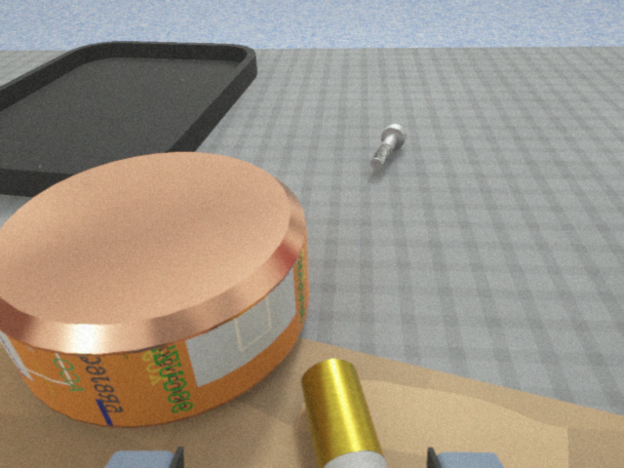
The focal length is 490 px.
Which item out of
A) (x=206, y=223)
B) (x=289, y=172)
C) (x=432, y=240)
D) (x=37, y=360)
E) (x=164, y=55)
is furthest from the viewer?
(x=164, y=55)

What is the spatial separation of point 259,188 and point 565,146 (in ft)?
0.542

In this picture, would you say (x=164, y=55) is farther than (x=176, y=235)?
Yes

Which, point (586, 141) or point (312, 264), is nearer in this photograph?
point (312, 264)

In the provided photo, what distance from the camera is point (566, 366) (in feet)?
0.435

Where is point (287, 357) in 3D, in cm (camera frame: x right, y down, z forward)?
(-0.7, 3.4, 13.7)

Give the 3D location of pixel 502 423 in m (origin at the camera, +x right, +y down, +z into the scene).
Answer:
(0.046, 0.046, 0.119)

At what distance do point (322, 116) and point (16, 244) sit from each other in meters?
0.179

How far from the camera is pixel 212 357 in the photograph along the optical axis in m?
0.110

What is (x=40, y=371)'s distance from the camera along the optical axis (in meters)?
0.109

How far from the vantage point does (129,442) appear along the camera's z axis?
11.8 centimetres

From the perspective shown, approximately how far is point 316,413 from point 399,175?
0.132 metres

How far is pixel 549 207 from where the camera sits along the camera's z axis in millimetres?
193

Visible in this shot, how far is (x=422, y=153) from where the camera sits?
0.762ft

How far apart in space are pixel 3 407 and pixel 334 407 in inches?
3.43

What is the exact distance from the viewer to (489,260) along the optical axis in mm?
169

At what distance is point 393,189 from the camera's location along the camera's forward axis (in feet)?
0.680
